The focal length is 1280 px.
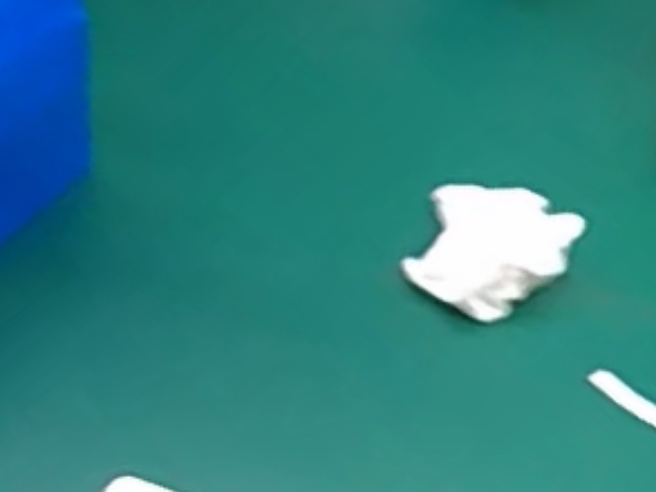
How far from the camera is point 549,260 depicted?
65.5cm

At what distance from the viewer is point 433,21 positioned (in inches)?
41.81

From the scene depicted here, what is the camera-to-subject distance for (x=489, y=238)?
65.6 cm

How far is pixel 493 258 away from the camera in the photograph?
646 mm

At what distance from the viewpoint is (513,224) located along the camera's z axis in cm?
66.0

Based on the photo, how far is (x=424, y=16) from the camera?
3.503 feet

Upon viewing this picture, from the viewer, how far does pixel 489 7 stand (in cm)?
104.8

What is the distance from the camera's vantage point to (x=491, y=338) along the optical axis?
0.645 metres
